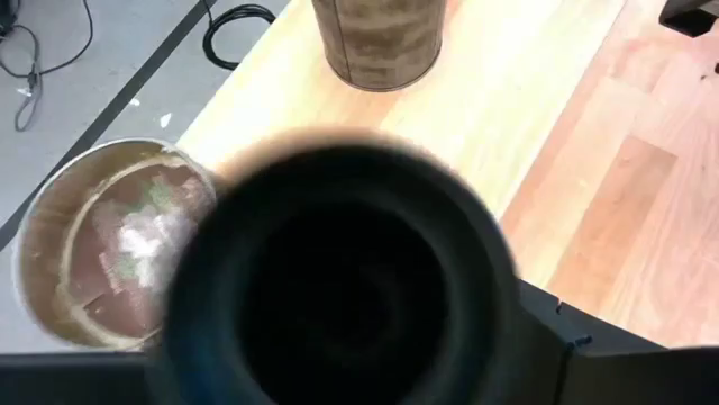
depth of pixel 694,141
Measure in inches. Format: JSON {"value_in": 13.8}
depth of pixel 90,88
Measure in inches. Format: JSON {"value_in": 59.3}
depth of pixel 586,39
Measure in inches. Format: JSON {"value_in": 8.9}
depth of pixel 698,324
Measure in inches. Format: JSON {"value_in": 12.1}
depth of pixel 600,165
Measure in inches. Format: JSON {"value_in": 13.9}
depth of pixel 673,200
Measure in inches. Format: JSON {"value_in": 13.3}
